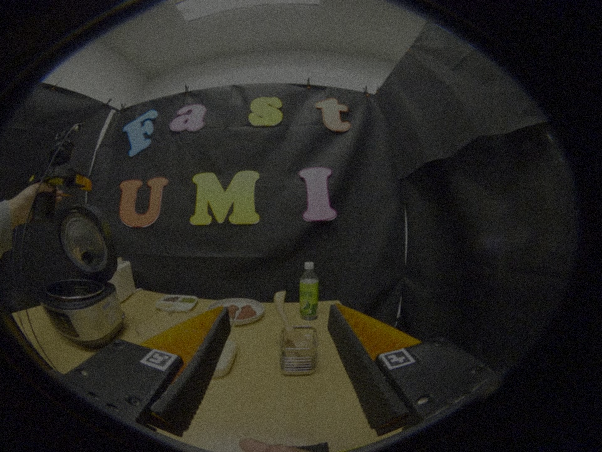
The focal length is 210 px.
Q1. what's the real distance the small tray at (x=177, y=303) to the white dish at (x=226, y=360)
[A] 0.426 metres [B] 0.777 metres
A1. [A]

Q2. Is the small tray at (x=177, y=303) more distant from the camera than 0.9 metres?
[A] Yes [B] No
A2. [B]

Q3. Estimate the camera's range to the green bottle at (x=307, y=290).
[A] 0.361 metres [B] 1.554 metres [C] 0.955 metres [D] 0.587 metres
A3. [D]

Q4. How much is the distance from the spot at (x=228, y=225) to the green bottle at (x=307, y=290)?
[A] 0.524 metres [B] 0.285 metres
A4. [A]

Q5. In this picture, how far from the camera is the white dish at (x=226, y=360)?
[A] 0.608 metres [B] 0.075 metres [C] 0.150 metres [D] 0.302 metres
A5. [D]

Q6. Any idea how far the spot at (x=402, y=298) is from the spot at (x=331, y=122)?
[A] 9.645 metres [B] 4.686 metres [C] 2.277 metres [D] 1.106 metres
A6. [D]

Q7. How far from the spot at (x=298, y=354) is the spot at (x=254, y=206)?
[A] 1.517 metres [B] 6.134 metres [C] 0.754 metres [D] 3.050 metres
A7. [C]

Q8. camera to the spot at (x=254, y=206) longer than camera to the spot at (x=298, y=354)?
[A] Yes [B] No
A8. [A]

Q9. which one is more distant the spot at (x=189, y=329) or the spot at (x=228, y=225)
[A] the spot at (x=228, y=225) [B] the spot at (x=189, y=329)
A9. [A]

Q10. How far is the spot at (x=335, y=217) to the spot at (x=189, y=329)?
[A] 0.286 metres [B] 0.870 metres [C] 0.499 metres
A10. [B]

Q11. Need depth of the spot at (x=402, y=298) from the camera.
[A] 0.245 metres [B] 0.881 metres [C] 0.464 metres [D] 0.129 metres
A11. [B]

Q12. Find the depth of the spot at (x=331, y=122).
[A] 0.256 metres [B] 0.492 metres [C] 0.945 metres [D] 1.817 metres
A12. [C]

